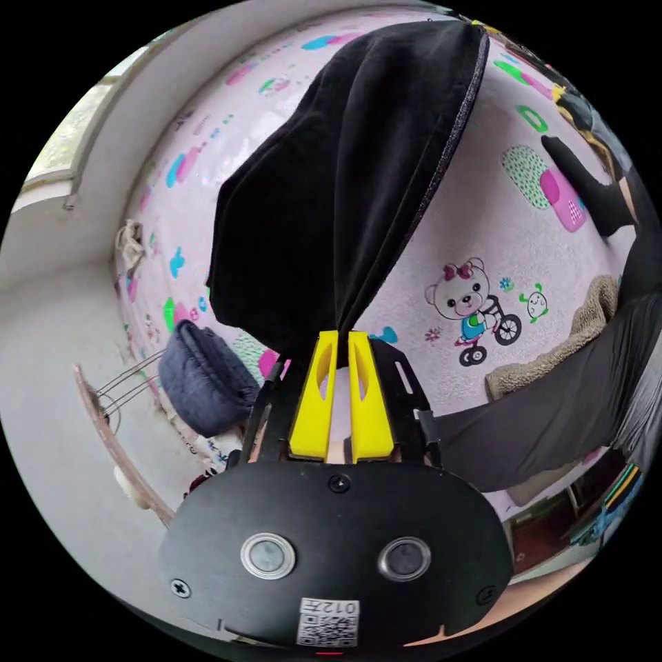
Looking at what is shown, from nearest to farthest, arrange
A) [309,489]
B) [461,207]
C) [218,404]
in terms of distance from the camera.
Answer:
[309,489]
[461,207]
[218,404]

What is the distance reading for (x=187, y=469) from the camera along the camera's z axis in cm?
68.9

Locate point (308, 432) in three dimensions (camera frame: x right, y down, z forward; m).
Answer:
(-0.009, 0.037, 0.067)

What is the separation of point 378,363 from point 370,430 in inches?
1.50

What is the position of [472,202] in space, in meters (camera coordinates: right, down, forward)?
(0.207, -0.196, 0.200)

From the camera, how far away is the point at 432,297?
25.9 centimetres

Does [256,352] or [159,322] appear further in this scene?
[159,322]

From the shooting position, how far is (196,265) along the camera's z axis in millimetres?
405

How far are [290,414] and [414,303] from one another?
0.254m

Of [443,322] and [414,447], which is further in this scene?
[443,322]

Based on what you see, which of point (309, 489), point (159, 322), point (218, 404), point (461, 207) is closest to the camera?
point (309, 489)

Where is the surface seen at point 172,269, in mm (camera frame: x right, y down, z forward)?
(-495, -202, 450)

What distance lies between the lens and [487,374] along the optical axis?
0.827 feet

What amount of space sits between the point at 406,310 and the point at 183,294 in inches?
22.59

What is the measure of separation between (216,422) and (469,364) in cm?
51.7

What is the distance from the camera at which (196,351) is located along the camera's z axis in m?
0.332

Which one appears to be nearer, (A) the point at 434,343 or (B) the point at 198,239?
(A) the point at 434,343

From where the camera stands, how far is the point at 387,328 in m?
0.293

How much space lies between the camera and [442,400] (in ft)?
0.948

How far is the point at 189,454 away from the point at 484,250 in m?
1.367

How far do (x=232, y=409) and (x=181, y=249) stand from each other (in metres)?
0.464

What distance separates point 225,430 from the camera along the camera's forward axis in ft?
1.338

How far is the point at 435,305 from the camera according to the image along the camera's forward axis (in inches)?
10.25
